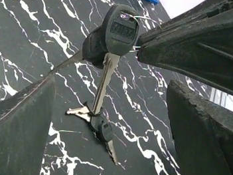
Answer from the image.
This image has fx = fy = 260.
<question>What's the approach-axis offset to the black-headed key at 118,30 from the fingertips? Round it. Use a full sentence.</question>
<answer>The fingertips would come level with the black-headed key at 118,30 after a forward move of 2 cm.</answer>
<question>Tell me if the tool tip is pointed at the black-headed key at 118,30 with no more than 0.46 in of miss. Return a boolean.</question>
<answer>false</answer>
